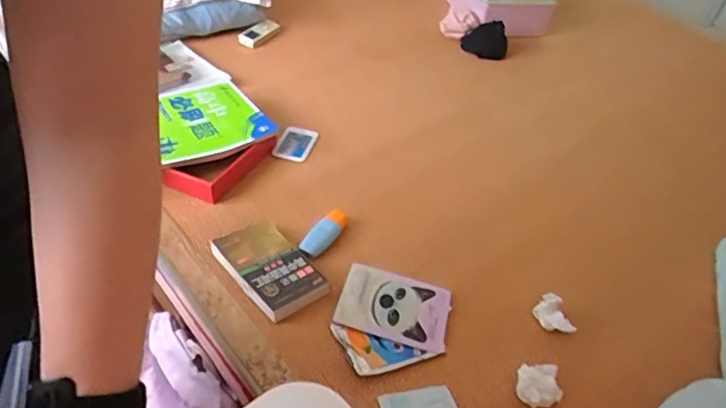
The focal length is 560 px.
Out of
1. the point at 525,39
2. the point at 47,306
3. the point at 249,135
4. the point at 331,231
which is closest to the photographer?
the point at 47,306

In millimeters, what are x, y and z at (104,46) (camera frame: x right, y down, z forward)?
(-137, -84, 297)

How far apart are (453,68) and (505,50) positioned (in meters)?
0.165

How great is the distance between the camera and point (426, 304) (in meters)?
0.834

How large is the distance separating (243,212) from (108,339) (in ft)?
2.105

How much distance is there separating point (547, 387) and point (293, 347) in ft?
1.121

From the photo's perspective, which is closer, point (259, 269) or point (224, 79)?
point (259, 269)

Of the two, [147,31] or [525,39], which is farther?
[525,39]

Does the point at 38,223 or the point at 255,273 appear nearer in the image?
the point at 38,223

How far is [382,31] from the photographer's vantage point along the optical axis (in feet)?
5.902

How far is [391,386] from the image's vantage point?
2.375 feet

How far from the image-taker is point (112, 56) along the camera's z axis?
302 millimetres

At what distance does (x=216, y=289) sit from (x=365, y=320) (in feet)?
0.741

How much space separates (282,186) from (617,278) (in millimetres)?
876

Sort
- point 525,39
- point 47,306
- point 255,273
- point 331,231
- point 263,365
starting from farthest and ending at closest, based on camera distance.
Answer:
1. point 525,39
2. point 331,231
3. point 255,273
4. point 263,365
5. point 47,306

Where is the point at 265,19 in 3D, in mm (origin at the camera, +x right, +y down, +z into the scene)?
(-248, -470, 1426)

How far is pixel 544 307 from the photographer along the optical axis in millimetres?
839

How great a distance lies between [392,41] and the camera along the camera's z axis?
5.769 ft

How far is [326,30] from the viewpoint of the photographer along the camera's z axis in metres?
1.881

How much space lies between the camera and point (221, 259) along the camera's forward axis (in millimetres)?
853

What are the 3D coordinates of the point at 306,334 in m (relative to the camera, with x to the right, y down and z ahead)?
(-0.079, 0.183, 0.784)

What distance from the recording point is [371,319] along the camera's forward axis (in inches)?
31.74

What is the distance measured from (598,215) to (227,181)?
3.894 ft
